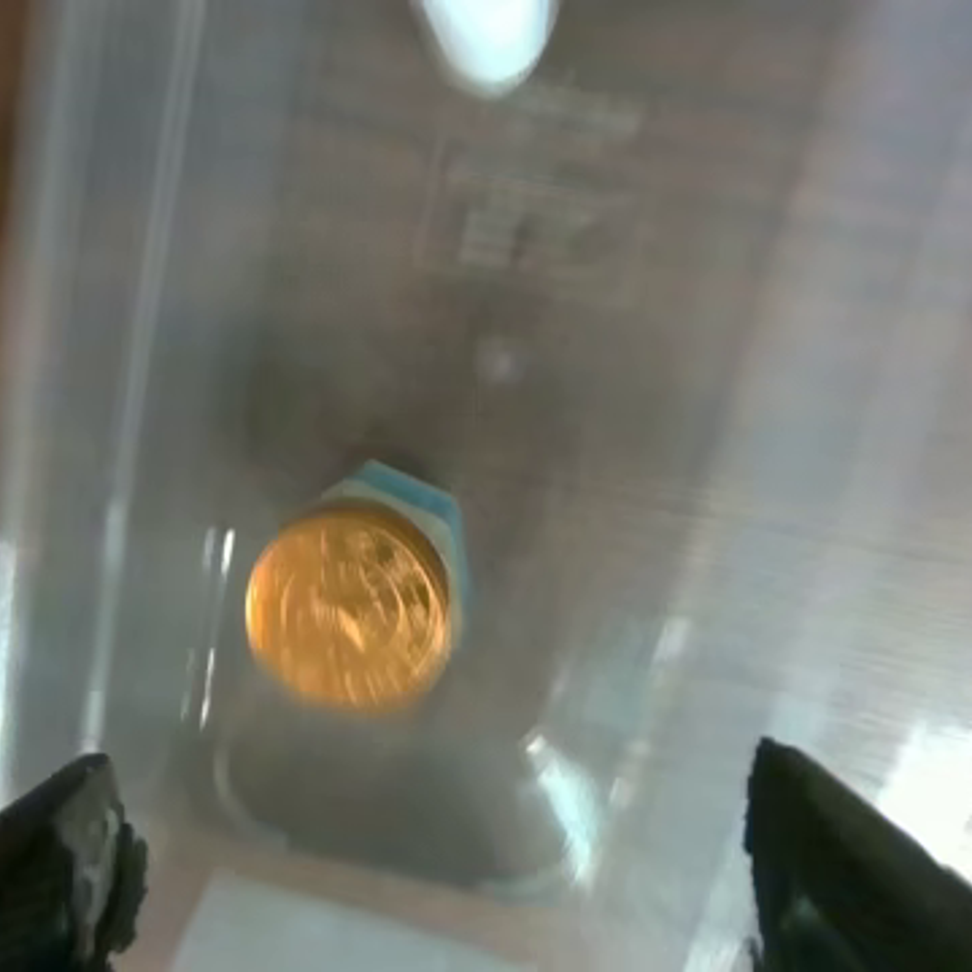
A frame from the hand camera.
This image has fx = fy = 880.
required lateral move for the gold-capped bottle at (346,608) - left
